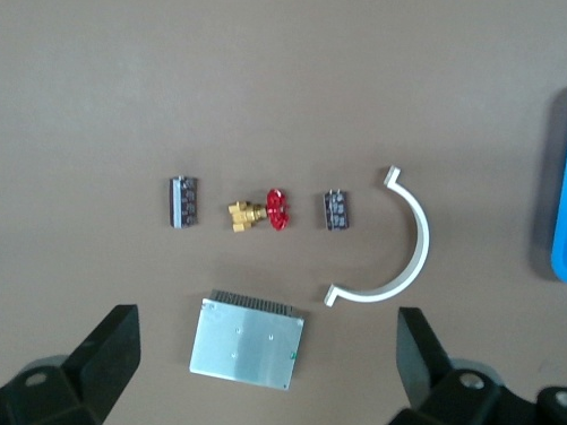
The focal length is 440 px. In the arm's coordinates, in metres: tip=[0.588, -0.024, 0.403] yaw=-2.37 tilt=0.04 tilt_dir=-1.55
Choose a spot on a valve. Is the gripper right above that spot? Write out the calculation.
Valve: at (245, 214)
Going straight down, the gripper lands at: (279, 198)
Offset right in the image ≈ -0.044 m
Offset up in the image ≈ -0.020 m
Image right, in the arm's axes = (cos(yaw), sin(yaw)) = (cos(-2.37), sin(-2.37)) = (-0.717, -0.697)
Image up, in the arm's axes = (-sin(yaw), cos(yaw)) = (0.697, -0.717)
Move = offset right × image right + offset up × image up = -0.044 × (-0.717, -0.697) + (-0.020) × (0.697, -0.717) = (0.018, 0.045) m
New position = tip + move = (0.588, -0.024) + (0.018, 0.045) = (0.606, 0.021) m
Length of the move = √(0.018² + 0.045²) = 0.048 m
Lined up (within 0.02 m)? 0.048 ≥ 0.02, so no
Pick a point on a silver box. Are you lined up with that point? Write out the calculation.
Silver box: at (248, 336)
Going straight down, the gripper lands at: (279, 198)
Offset right in the image ≈ -0.044 m
Offset up in the image ≈ -0.174 m
Image right, in the arm's axes = (cos(yaw), sin(yaw)) = (cos(-2.37), sin(-2.37)) = (-0.717, -0.697)
Image up, in the arm's axes = (-sin(yaw), cos(yaw)) = (0.697, -0.717)
Move = offset right × image right + offset up × image up = -0.044 × (-0.717, -0.697) + (-0.174) × (0.697, -0.717) = (-0.090, 0.155) m
New position = tip + move = (0.588, -0.024) + (-0.090, 0.155) = (0.498, 0.131) m
Length of the move = √((-0.090)² + 0.155²) = 0.179 m
Lined up (within 0.02 m)? 0.179 ≥ 0.02, so no
